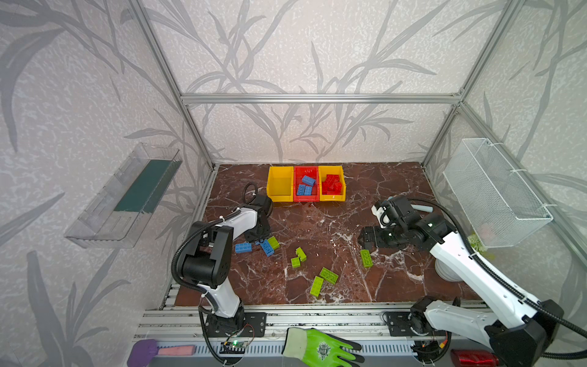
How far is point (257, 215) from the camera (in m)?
0.699
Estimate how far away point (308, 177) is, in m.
1.140
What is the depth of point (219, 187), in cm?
113.6
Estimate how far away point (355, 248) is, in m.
0.926
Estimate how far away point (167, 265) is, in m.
0.901
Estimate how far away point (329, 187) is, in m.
1.091
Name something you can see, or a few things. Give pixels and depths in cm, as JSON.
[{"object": "green lego brick", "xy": [317, 285], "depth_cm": 81.7}, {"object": "green lego brick", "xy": [300, 253], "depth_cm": 88.7}, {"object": "green lego brick", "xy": [326, 273], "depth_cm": 84.1}, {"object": "green lego brick", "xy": [367, 261], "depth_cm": 87.3}, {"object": "small green lego brick", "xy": [295, 262], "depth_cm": 87.4}]
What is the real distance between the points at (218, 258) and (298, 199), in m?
0.586
